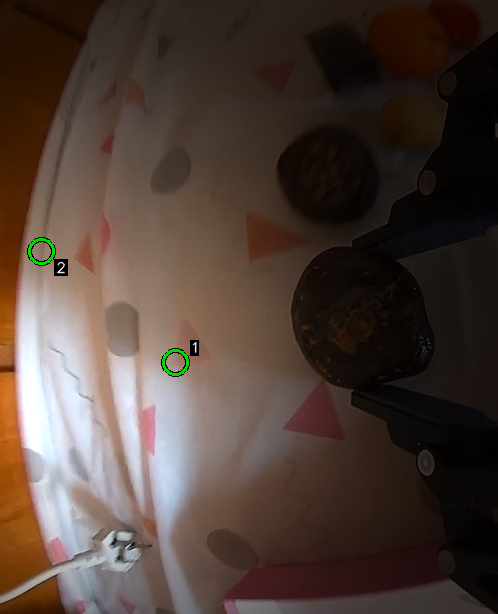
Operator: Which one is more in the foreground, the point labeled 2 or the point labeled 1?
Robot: The point labeled 1.
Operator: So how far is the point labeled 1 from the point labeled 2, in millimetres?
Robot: 177 millimeters.
